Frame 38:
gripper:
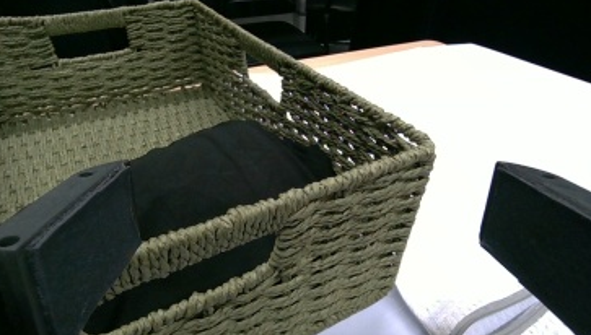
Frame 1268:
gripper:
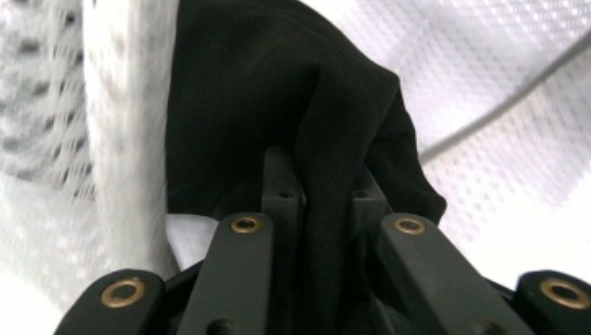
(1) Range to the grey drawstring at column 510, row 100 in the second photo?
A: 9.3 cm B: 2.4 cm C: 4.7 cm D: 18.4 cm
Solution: D
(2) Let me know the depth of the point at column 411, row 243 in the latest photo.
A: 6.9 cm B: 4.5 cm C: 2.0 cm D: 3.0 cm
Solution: A
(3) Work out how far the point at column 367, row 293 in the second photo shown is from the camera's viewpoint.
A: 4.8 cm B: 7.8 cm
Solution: B
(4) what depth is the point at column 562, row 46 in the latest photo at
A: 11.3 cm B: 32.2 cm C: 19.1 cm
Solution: C
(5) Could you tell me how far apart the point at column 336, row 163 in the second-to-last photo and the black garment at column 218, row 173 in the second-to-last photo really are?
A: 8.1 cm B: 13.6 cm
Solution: A
